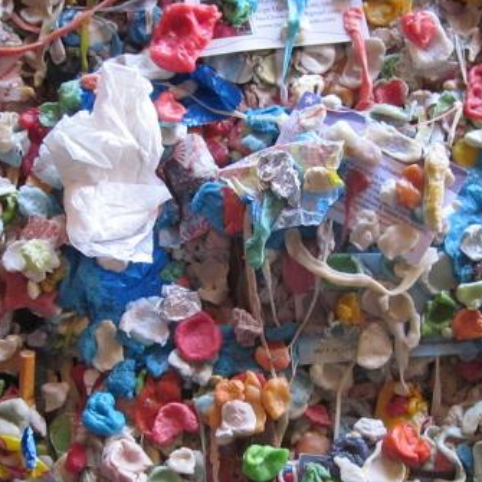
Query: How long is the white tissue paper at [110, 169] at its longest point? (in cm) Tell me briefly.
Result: Probably 8.8 centimeters.
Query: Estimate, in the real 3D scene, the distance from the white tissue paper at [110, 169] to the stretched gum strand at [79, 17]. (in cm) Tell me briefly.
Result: Somewhere around 8.6 centimeters.
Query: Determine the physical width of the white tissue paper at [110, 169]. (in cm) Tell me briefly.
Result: 5.4 centimeters, roughly.
